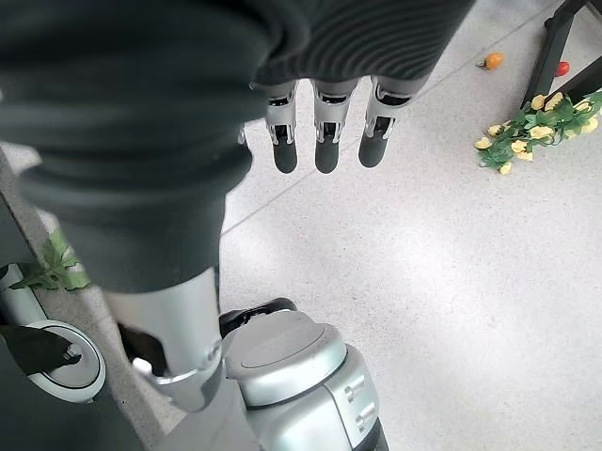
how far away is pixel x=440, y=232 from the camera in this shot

Seen from the camera, pixel x=440, y=232 lies at a depth of 52.2 centimetres.

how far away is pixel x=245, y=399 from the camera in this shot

Seen from the camera, pixel x=245, y=399 lies at a depth of 13.7 centimetres.

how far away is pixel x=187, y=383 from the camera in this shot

Seen from the camera, pixel x=187, y=383 lies at a depth of 8.3 centimetres.

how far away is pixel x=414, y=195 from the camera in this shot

Seen from the camera, pixel x=414, y=195 lies at a depth of 53.3 centimetres.

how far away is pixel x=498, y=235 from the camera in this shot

Seen from the camera, pixel x=498, y=235 lies at a depth of 52.0 centimetres.

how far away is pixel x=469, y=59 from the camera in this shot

Seen from the camera, pixel x=469, y=59 lies at a depth of 57.7 centimetres.

